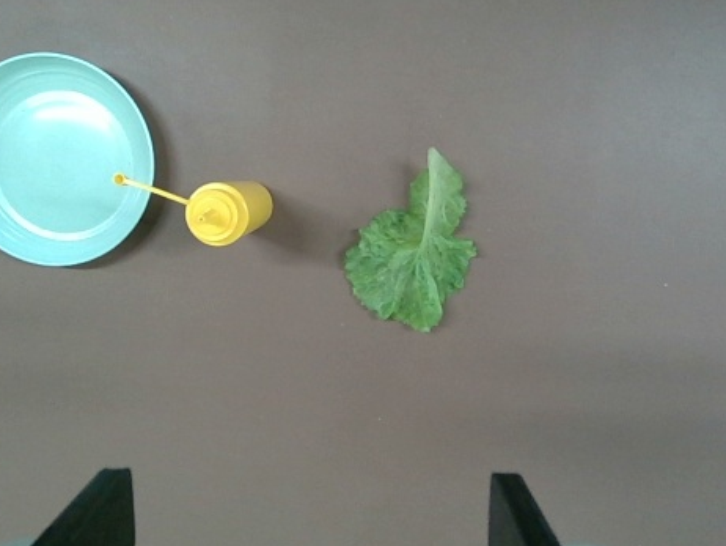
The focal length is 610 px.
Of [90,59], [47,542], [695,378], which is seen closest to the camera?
[47,542]

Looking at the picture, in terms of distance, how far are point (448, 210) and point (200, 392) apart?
31.2 centimetres

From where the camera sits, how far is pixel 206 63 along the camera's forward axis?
575mm

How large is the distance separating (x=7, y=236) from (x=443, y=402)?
0.462 m

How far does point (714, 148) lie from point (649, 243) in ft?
0.350

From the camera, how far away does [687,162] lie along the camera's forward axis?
1.909 feet

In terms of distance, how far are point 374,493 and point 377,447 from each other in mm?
51

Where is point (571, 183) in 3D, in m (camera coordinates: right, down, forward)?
(0.201, -0.087, 0.587)

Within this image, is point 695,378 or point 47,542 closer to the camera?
point 47,542

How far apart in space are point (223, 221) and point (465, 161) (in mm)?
255

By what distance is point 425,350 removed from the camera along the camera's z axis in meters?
0.615

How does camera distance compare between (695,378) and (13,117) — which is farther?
(695,378)

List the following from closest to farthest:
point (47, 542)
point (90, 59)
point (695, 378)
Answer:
point (47, 542)
point (90, 59)
point (695, 378)

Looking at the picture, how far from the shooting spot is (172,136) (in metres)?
0.586

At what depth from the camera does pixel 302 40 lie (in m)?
0.570

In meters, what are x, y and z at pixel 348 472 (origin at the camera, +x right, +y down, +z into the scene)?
(-0.016, 0.208, 0.636)

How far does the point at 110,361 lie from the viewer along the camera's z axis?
0.622 m

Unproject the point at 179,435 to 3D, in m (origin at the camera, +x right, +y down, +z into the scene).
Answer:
(-0.191, 0.169, 0.633)

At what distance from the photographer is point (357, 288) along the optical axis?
60.3cm

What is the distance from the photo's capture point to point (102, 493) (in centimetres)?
13.4

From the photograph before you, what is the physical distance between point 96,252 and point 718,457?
659mm

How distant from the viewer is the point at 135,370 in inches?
24.52

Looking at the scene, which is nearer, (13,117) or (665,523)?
(13,117)
